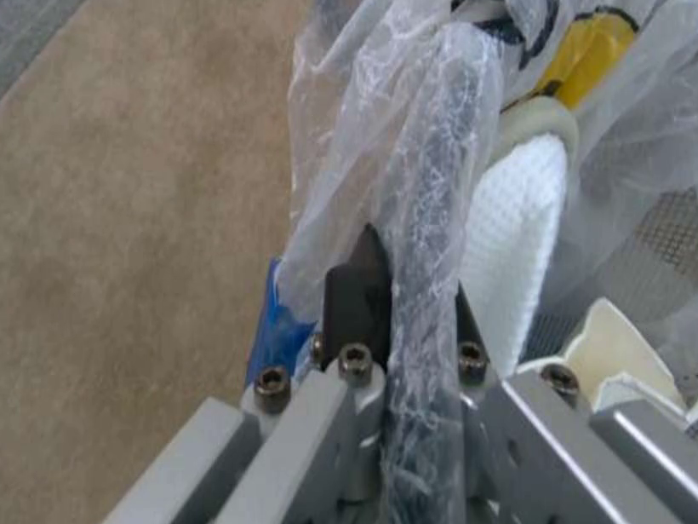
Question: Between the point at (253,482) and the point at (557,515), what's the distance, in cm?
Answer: Approx. 5.2 cm

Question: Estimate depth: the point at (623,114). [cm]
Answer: Approx. 16.8 cm

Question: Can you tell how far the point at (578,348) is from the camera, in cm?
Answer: Approx. 22.0 cm

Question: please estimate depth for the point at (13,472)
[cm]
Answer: Approx. 38.2 cm

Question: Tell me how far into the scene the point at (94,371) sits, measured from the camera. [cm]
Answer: Approx. 42.9 cm

